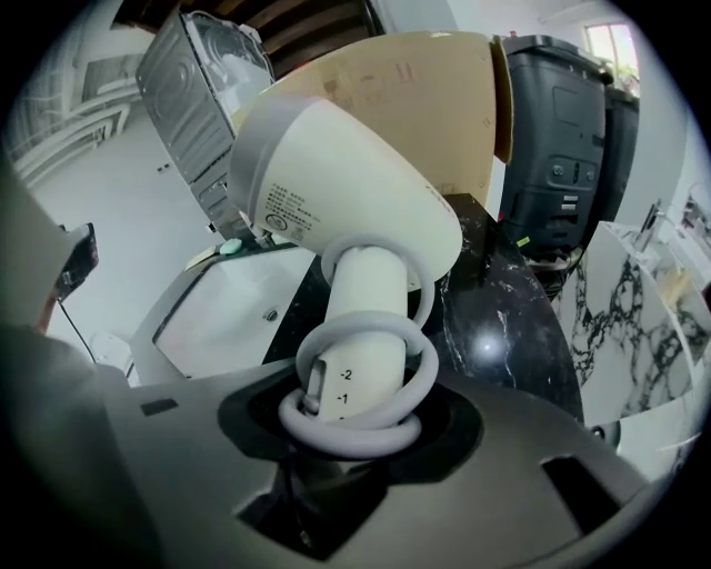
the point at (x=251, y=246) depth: 42.0 cm
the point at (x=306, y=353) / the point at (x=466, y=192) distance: 42.7 cm
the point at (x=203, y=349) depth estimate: 36.3 cm
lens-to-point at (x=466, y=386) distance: 6.2 cm
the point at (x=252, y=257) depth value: 40.8 cm
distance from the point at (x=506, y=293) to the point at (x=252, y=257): 50.8 cm
